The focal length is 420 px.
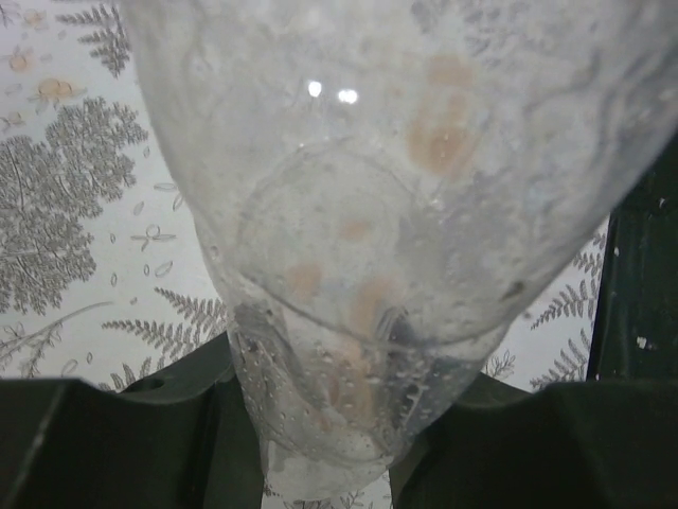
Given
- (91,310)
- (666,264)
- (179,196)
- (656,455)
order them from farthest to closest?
(666,264)
(179,196)
(91,310)
(656,455)

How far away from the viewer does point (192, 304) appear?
0.656 feet

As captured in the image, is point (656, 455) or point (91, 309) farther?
point (91, 309)

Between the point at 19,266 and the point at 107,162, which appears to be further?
the point at 107,162

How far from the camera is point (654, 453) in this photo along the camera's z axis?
1.29 inches

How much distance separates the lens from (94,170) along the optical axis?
21.5cm

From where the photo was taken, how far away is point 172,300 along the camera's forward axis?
0.200m

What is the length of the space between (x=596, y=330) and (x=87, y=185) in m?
0.283

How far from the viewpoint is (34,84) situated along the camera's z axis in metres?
0.226

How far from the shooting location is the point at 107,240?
205mm

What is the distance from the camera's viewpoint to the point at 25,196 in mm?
206

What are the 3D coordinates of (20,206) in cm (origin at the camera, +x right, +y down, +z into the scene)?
(-15.4, -2.6, 20.4)

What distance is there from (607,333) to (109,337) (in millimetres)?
256

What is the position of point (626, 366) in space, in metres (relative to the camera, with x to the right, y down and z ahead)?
(0.159, 0.058, 0.221)

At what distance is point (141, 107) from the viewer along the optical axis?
0.229 metres

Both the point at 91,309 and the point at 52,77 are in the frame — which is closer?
the point at 91,309

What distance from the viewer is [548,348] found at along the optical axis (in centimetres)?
21.5

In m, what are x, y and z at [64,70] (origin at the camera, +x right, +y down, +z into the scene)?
(-0.150, -0.105, 0.231)

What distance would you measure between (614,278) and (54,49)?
0.347 m

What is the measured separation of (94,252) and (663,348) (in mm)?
304

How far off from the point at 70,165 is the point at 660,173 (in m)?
0.349

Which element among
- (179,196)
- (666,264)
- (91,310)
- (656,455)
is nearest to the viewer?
(656,455)

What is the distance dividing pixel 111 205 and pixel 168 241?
3.6 centimetres
